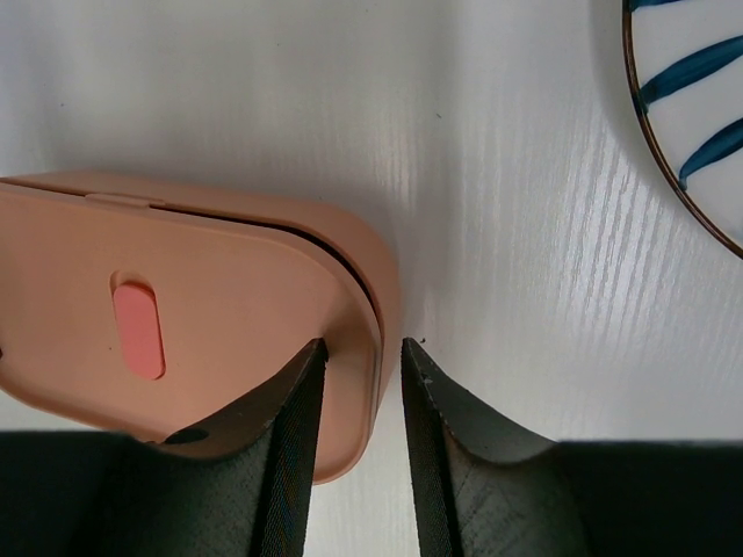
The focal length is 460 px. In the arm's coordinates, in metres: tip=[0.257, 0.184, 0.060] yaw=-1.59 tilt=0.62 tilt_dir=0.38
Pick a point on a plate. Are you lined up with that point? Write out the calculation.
Plate: pixel (682, 43)
Spot straight below the gripper: (360, 344)
Gap right in the picture: about 0.088 m
Gap up in the picture: about 0.093 m
Picture right, in the arm's axes = (cos(yaw), sin(yaw)) = (cos(-1.59), sin(-1.59)) = (-0.019, -1.000)
Picture up, in the arm's axes = (-sin(yaw), cos(yaw)) = (1.000, -0.019)
Move = gap right * picture right + gap up * picture up = 0.088 * (-0.019, -1.000) + 0.093 * (1.000, -0.019) = (0.091, -0.090) m
Goal = tip + move = (0.257, 0.184) + (0.091, -0.090) = (0.348, 0.094) m
Length of the move = sqrt(0.091^2 + (-0.090)^2) = 0.128 m
Lined up (within 0.02 m)? 0.128 >= 0.02, so no
